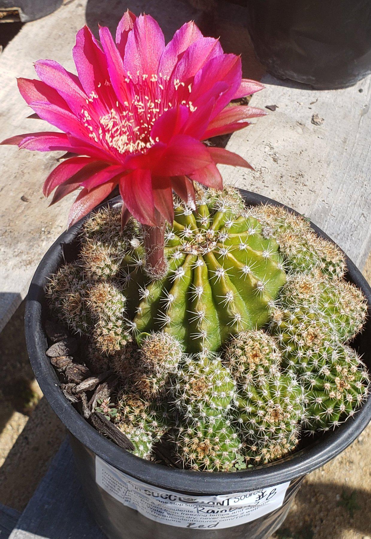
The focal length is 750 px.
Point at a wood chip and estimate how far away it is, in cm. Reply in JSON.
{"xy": [110, 431], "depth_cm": 35.6}
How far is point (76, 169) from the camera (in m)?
0.288
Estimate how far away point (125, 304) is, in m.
0.368
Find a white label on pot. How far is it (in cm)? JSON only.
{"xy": [187, 504], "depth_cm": 35.6}
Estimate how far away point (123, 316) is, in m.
0.369
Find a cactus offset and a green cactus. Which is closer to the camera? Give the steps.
Cactus offset: at (300, 242), depth ≈ 39.4 cm
Green cactus: at (212, 277), depth ≈ 34.7 cm
Depths: 34.7 < 39.4
Closer to the camera: green cactus
